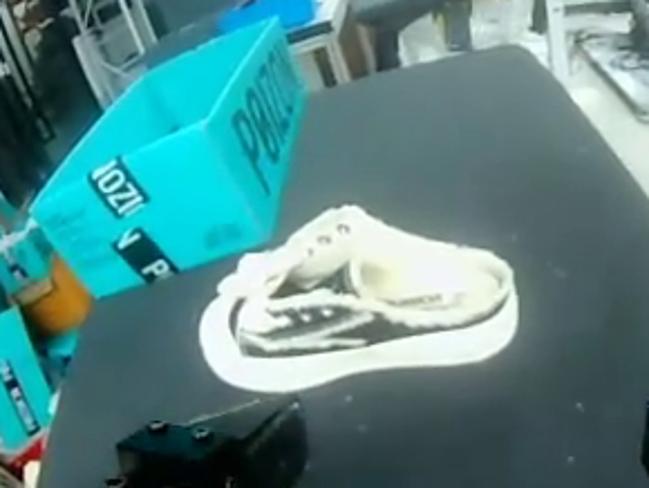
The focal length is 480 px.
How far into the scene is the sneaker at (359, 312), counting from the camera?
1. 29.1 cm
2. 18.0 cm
1
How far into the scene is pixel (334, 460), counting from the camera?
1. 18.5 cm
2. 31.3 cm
2
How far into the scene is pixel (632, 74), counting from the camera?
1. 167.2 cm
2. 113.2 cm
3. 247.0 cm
1
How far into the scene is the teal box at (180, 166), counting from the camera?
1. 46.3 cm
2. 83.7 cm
1
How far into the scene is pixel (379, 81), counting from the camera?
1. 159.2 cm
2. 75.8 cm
2
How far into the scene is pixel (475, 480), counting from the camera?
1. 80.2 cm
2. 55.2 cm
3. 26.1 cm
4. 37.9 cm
3
